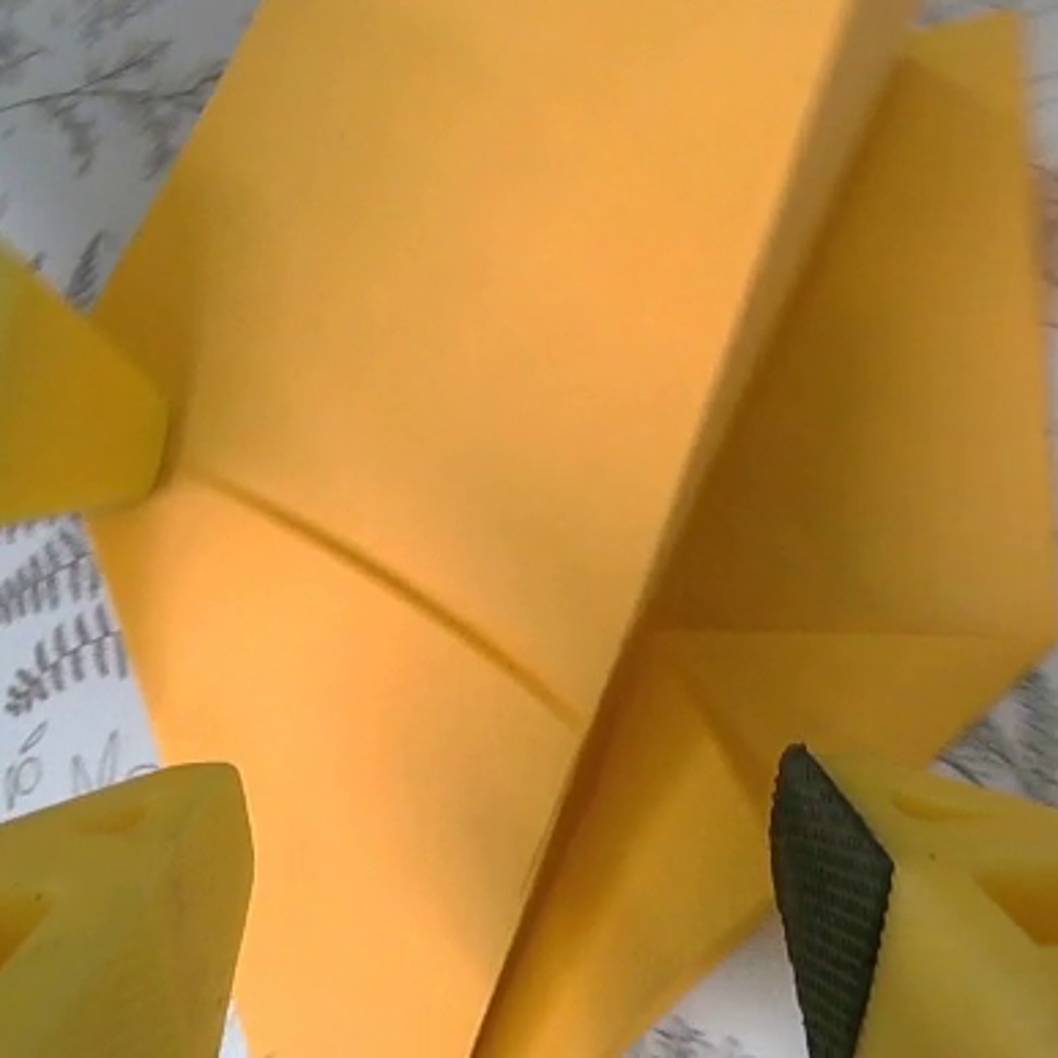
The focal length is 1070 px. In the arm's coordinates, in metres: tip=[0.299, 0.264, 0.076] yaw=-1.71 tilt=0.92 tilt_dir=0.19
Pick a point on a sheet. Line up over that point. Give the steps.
Sheet: pixel (498, 293)
Going straight down, the gripper lands at: (670, 825)
Offset right in the image: about -0.009 m
Offset up in the image: about 0.064 m
Image right, in the arm's axes = (cos(yaw), sin(yaw)) = (cos(-1.71), sin(-1.71)) = (-0.139, -0.990)
Image up, in the arm's axes = (-sin(yaw), cos(yaw)) = (0.990, -0.139)
Move = offset right * image right + offset up * image up = -0.009 * (-0.139, -0.990) + 0.064 * (0.990, -0.139) = (0.065, 0.000) m
Goal = tip + move = (0.299, 0.264) + (0.065, 0.000) = (0.364, 0.264) m
Length of the move = sqrt(0.065^2 + 0.000^2) = 0.065 m
Lined up before moving (within 0.02 m)? 0.065 >= 0.02, so no
